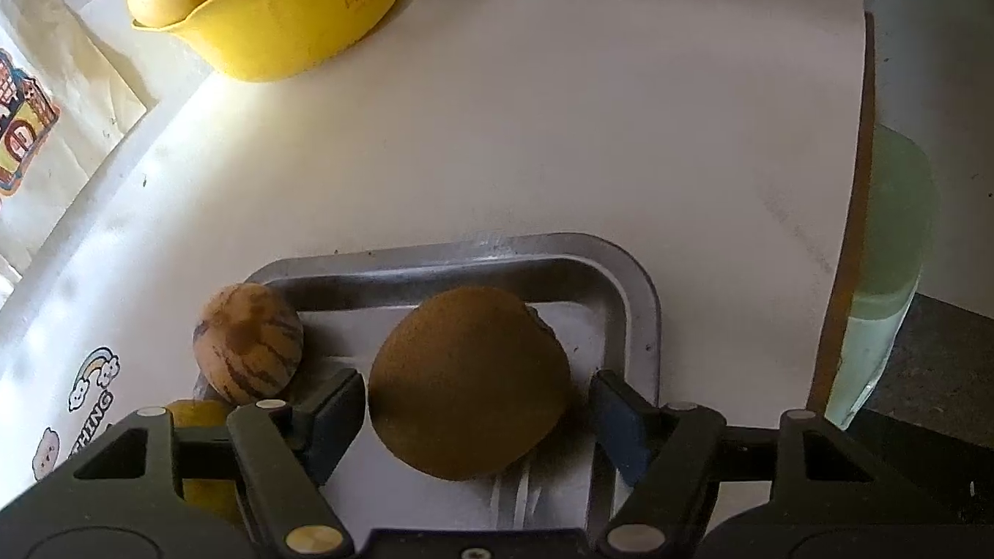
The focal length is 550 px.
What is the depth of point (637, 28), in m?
0.28
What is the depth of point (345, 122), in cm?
31.8
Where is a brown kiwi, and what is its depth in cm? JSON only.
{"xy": [472, 381], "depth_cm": 13.6}
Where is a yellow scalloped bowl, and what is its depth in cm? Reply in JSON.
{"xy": [272, 27], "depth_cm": 29.9}
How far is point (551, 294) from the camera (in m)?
0.20
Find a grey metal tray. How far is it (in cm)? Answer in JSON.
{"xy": [594, 295], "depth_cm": 18.9}
